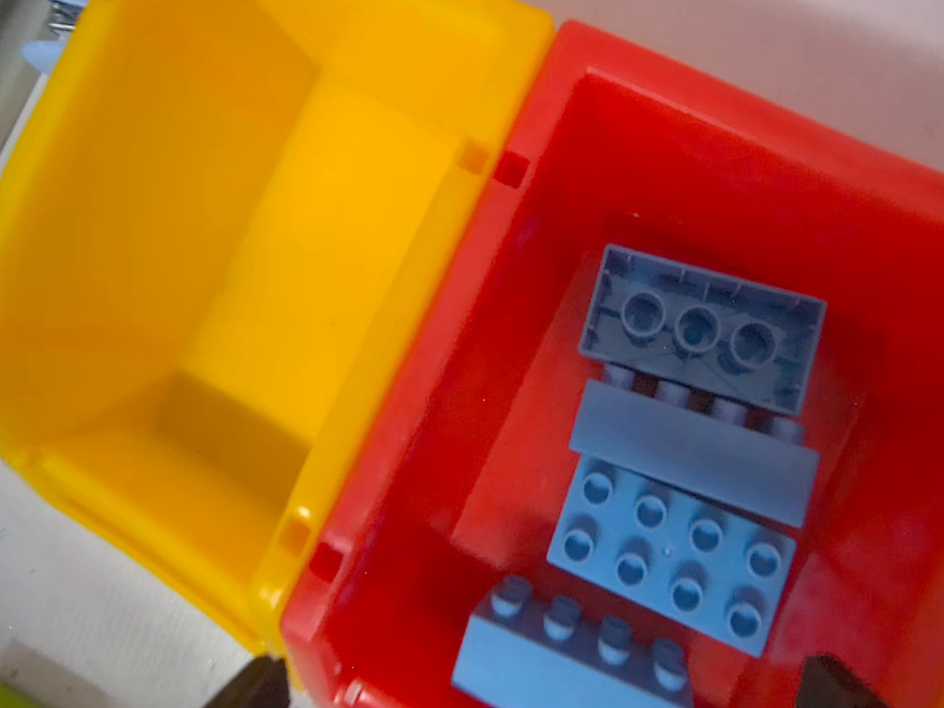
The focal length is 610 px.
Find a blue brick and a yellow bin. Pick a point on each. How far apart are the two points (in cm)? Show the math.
Blue brick: at (680, 555), depth ~ 17.0 cm
Yellow bin: at (256, 154), depth ~ 22.3 cm
Difference in the image plane ~ 18.6 cm
Depth difference = 22.3 - 17.0 = 5.3 cm
Distance = sqrt(difference in the image plane**2 + depth difference**2) = sqrt(18.6**2 + 5.3**2) = 19.3 cm
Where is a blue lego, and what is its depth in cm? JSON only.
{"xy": [565, 673], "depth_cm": 16.0}
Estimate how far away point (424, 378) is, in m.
0.133
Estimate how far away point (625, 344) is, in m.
0.182
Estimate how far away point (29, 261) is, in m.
0.168
